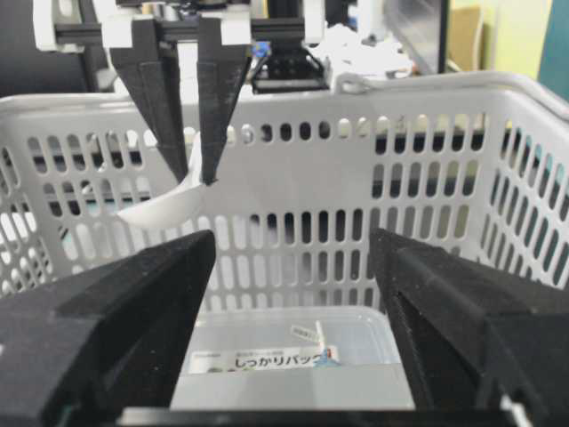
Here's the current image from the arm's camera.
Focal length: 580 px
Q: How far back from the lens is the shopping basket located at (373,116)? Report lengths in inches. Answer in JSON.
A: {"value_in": 17.8}
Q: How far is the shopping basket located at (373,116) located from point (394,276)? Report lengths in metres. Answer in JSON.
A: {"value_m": 0.336}
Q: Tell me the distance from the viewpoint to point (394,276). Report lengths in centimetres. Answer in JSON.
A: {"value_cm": 13.4}
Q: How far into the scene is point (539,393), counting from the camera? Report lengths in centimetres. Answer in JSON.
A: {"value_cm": 7.6}
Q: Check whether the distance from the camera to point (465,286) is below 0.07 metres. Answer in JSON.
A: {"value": false}
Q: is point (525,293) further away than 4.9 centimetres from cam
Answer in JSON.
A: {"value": true}
